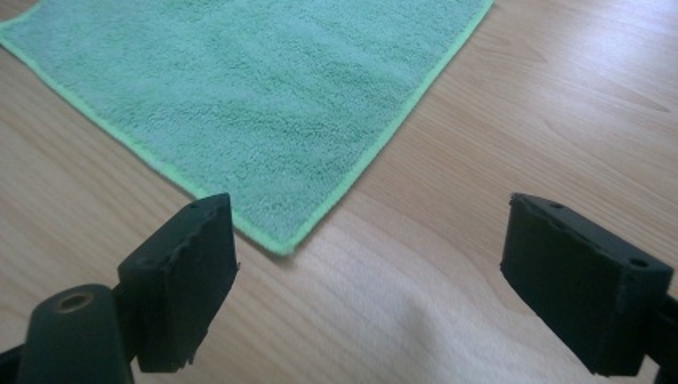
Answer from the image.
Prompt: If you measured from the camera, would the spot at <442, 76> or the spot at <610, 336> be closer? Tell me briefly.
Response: The spot at <610, 336>, by the look of it.

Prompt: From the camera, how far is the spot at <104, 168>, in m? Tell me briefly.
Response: 0.175 m.

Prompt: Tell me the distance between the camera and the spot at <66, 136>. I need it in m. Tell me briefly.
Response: Depth: 0.184 m.

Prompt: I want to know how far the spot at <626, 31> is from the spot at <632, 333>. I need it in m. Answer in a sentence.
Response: That's roughly 0.263 m.

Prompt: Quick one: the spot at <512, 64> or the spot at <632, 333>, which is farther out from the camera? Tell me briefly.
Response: The spot at <512, 64>, I'd say.

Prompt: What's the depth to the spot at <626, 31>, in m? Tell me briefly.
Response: Roughly 0.237 m.

